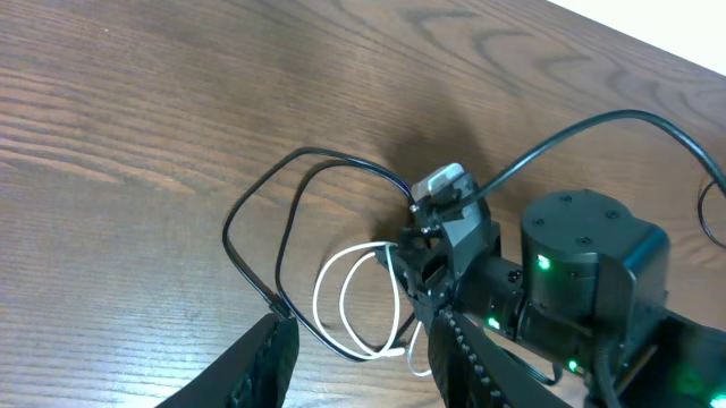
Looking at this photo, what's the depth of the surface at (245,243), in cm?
34.9cm
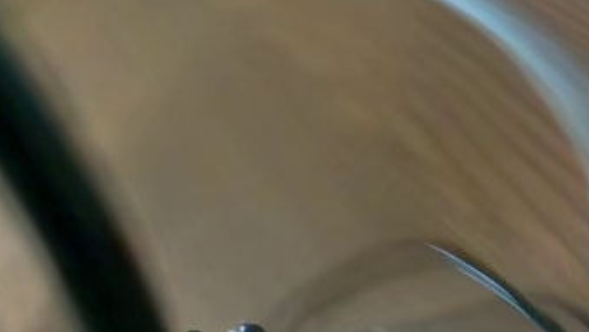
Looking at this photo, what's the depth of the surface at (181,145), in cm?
45.8cm
